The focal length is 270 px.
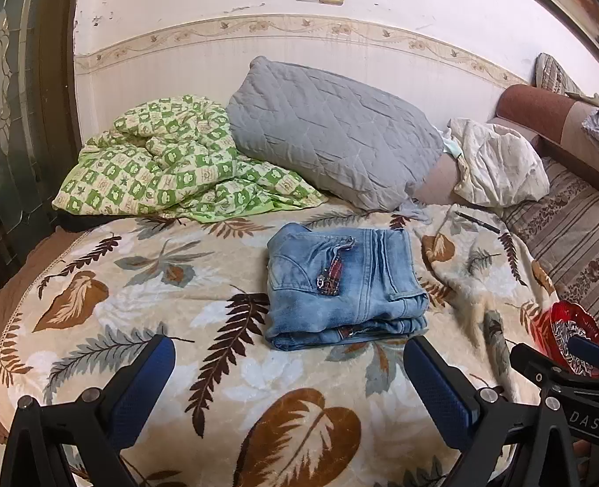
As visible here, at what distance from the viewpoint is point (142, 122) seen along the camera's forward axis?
1.968ft

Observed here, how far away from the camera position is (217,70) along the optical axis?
829 millimetres

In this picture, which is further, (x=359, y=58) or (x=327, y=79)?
(x=359, y=58)

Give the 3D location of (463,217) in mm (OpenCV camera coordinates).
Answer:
(493, -85, 702)

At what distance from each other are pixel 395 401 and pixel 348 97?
2.308 ft

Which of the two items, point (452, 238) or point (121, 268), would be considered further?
point (452, 238)

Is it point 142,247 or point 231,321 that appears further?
point 142,247

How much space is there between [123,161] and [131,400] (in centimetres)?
65.0

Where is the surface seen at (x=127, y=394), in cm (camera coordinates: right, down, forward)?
(-5.4, 4.7, 6.2)

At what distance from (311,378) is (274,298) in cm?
10.8

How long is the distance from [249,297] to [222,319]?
0.055m

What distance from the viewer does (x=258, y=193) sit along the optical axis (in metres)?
0.629

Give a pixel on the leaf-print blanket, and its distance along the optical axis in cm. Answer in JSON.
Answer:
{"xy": [289, 433], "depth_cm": 22.5}

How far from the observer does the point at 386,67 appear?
0.826m

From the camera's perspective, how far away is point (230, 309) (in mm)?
364

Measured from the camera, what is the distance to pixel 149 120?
2.006 ft

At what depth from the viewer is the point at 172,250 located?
46.1 cm

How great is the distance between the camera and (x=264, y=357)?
0.305 m
